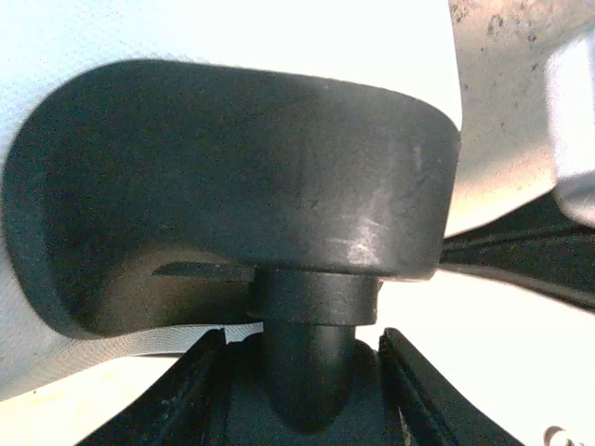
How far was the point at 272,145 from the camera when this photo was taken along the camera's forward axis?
0.061m

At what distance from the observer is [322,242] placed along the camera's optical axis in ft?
0.205

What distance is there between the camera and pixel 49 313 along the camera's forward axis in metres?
0.073

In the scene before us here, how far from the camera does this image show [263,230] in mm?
62

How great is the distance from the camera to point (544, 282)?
127 millimetres

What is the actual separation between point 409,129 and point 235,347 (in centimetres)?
5.8

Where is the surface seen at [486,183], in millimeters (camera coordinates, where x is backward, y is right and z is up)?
(-277, 144, 31)

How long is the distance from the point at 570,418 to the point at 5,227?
1.111 ft

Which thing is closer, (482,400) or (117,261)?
(117,261)

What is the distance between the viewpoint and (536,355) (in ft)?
0.851

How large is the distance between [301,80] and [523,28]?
33.1 centimetres

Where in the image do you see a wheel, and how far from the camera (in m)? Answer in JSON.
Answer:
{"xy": [242, 195], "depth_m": 0.062}

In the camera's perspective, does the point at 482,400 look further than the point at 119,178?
Yes

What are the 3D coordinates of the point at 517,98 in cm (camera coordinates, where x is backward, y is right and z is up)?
(-28.8, 17.5, 10.1)

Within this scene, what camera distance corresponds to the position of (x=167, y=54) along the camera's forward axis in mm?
61

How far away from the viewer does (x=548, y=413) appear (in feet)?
0.833

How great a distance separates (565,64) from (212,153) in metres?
0.078

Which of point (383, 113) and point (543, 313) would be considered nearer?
point (383, 113)
